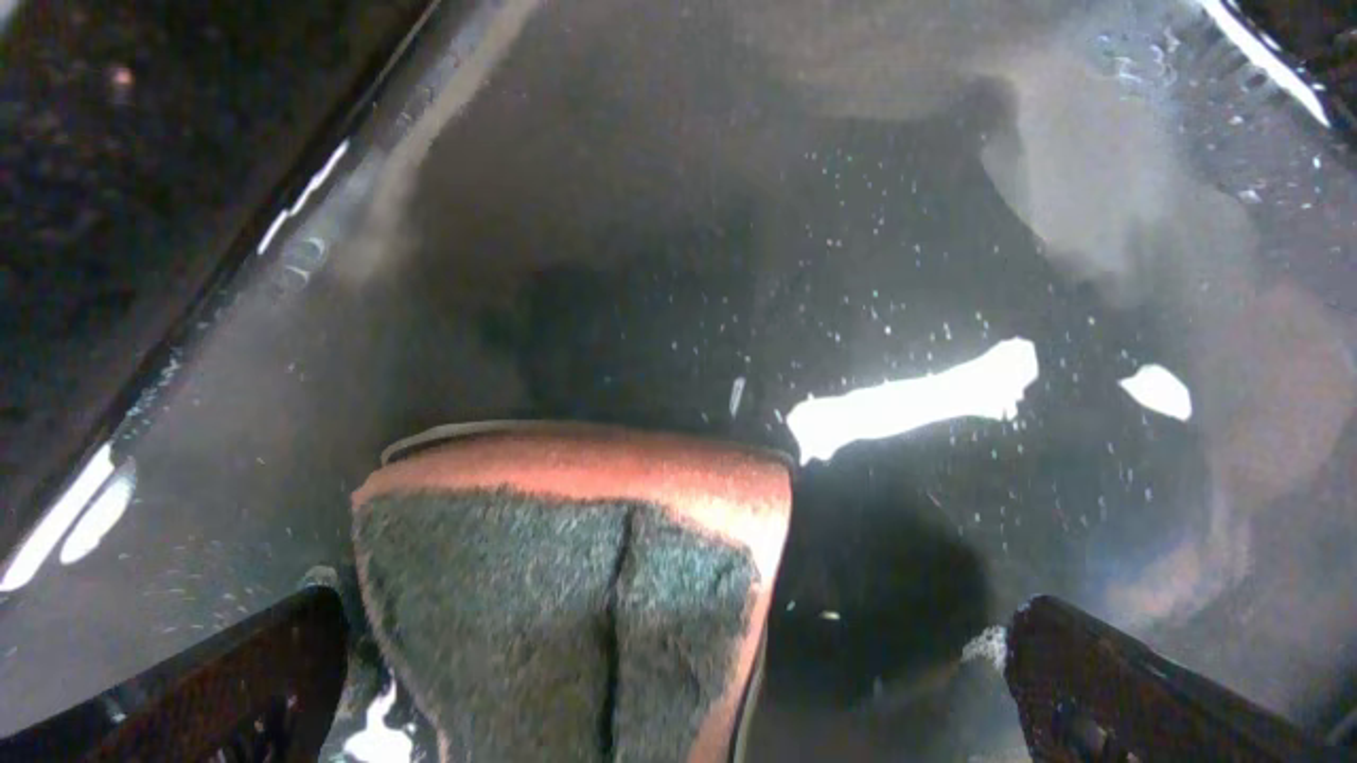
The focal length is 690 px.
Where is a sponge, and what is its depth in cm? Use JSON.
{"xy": [567, 583], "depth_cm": 8.0}
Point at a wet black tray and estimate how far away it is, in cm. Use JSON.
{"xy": [891, 253], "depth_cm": 9.8}
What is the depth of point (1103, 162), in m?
0.097
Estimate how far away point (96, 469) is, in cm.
9.6
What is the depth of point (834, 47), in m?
0.095
